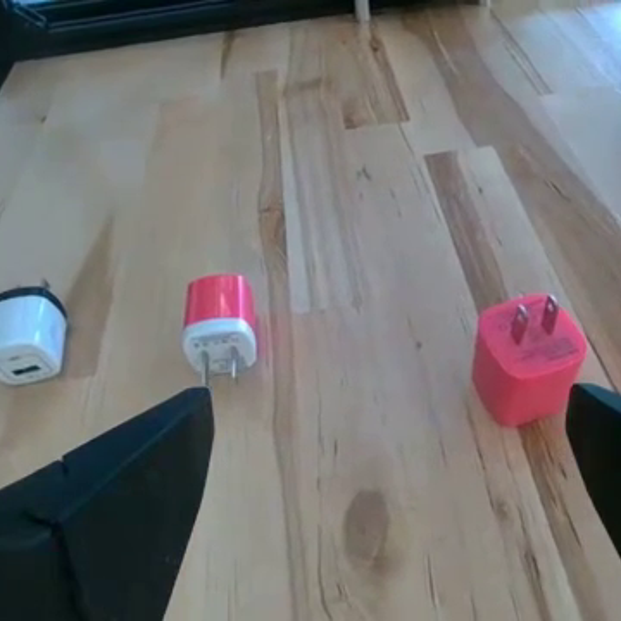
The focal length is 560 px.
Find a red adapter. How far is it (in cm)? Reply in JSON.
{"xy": [532, 342], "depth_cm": 20.6}
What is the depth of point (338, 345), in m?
0.260
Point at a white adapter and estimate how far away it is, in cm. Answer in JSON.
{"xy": [21, 352], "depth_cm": 24.6}
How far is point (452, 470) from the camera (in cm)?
21.7
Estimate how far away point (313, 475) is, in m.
0.221
